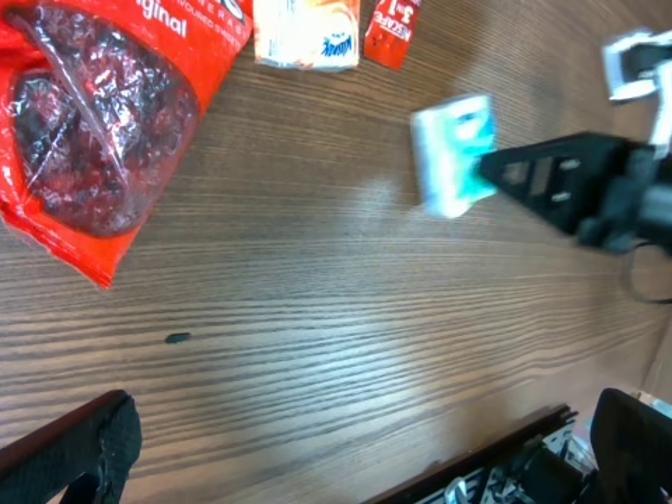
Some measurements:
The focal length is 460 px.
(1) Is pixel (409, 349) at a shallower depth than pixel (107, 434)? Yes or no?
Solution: No.
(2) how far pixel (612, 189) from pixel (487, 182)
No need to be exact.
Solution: Approx. 83 mm.
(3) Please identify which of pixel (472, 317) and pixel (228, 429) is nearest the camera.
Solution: Pixel (228, 429).
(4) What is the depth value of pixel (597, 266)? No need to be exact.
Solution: Approx. 558 mm.
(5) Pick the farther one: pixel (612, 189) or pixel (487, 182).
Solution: Pixel (487, 182).
